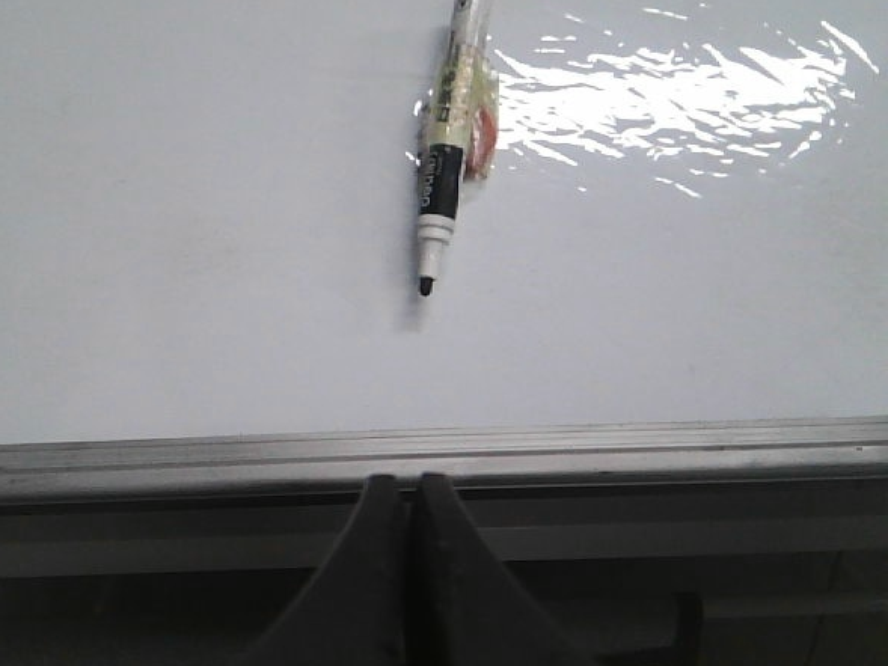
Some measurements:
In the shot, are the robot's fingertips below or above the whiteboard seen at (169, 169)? below
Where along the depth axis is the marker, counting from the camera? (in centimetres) 28.3 cm
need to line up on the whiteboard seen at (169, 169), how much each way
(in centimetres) 9.2 cm to the left, 2.2 cm up
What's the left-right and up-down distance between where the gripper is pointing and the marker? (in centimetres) 2.1 cm to the right, 4.8 cm up
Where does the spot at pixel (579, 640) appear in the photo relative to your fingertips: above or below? below
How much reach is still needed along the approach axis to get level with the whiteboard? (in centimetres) 20.6 cm
